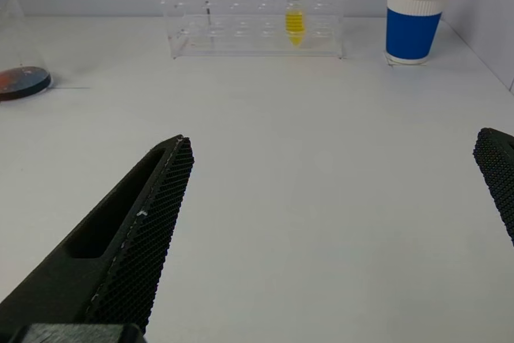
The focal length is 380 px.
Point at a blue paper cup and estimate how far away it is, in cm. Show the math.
Location: (413, 11)
Edges: (387, 22), (437, 23)
Size in the image = √((437 - 387)² + (23 - 22)²) = 50 px
Real size ≈ 6.3 cm
Depth = focal length × real size / size in the image = 380 × 6.3 / 50 = 47.9 cm
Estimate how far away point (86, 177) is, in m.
0.323
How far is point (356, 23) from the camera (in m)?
0.633
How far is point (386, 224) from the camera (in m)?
0.285
